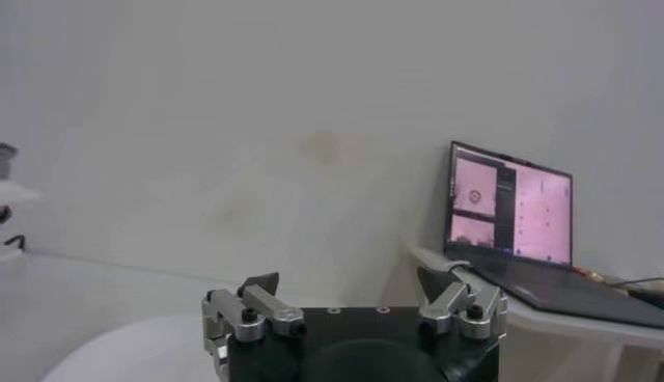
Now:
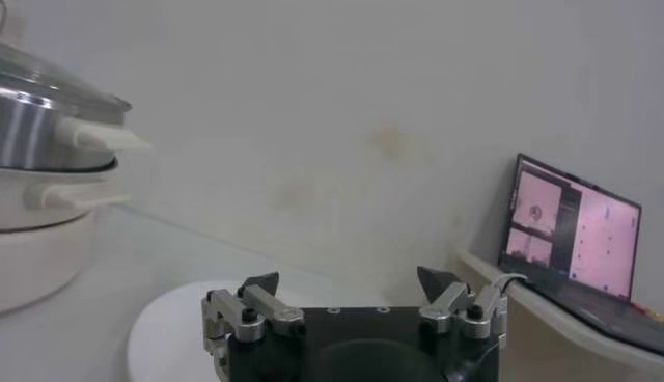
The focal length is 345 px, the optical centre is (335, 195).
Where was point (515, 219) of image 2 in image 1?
[455, 206]
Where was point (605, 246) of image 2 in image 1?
[544, 218]
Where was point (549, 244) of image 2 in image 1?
[491, 225]
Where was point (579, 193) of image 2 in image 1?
[514, 171]
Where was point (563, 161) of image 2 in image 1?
[495, 142]
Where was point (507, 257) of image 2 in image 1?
[453, 244]
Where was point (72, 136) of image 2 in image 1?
out of view
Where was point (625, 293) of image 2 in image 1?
[566, 259]
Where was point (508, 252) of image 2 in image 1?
[453, 239]
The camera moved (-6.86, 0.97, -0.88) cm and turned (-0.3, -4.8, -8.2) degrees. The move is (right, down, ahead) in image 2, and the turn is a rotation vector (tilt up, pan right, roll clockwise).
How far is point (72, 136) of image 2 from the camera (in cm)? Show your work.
In image 1: out of view, so can't triangulate
Estimated depth ≈ 29.8 cm
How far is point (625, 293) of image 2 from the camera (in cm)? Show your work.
In image 1: (566, 259)
Lens distortion: small
Corrected for the turn = (566, 259) rotated by (0.3, 4.8, 8.2) degrees = (598, 297)
Disparity in x = 598 − 625 = -27 px
Pixels from centre = 598 − 335 = 263 px
Depth = (focal length × move right − pixels from centre × move ahead) ÷ disparity = (345 × (-6.86) − 263 × (-0.88)) ÷ (-27) = (-2366.7 − (-231.44)) ÷ (-27) = -2135.26 ÷ (-27) = 79.1 cm
